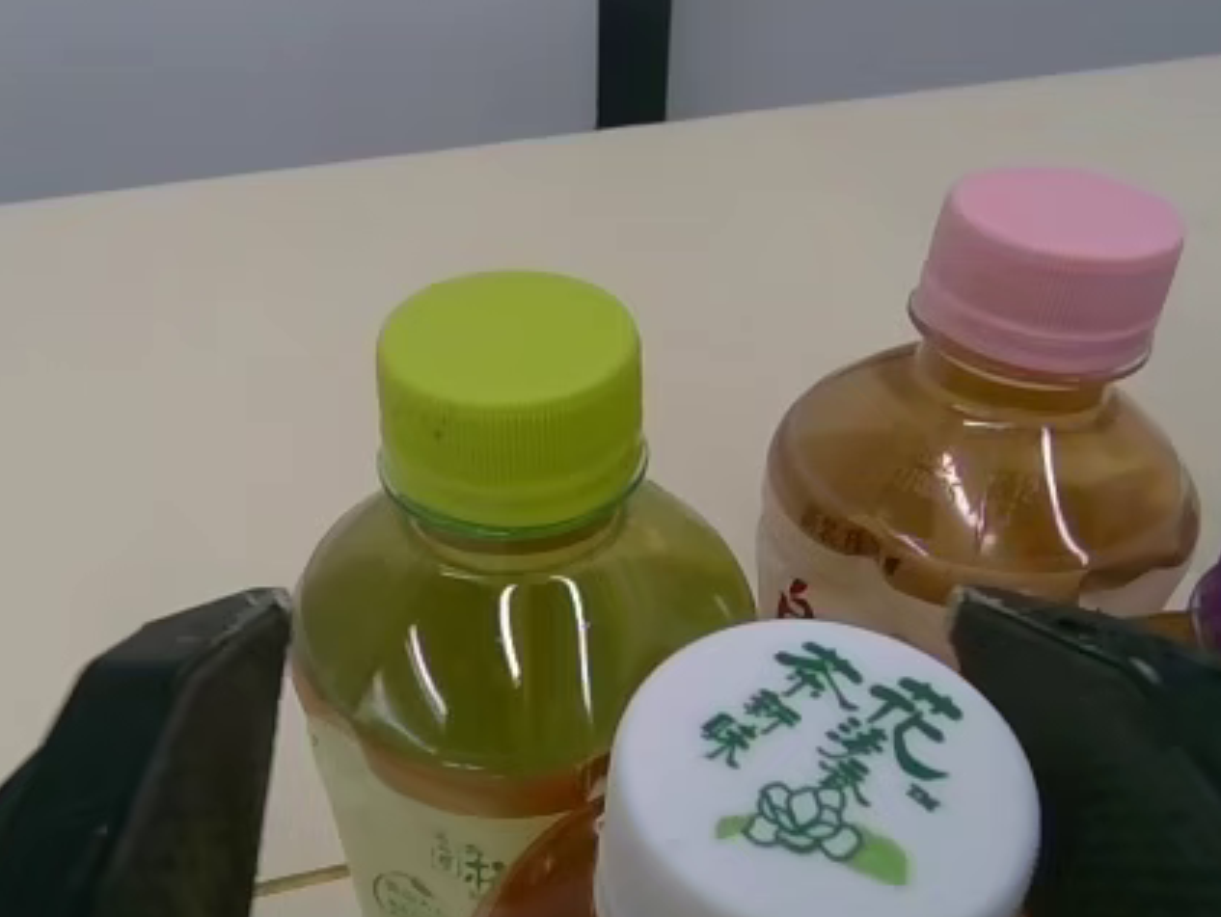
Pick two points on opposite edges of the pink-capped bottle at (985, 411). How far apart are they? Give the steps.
Real size ≈ 5.0 cm
Opposite edges: (778, 425), (1136, 402)
Apparent size = √((1136 − 778)² + (425 − 402)²) = 359 px
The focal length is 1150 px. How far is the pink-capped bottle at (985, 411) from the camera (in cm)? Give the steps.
Depth = focal length × real size ÷ apparent size = 1150 × 5.0 ÷ 359 = 16.0 cm
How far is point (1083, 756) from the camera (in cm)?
8.1
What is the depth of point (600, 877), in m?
0.078
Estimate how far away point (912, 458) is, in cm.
16.0
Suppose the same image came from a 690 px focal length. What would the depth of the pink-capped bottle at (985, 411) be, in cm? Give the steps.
Depth = focal length × real size ÷ apparent size = 690 × 5.0 ÷ 359 = 9.6 cm
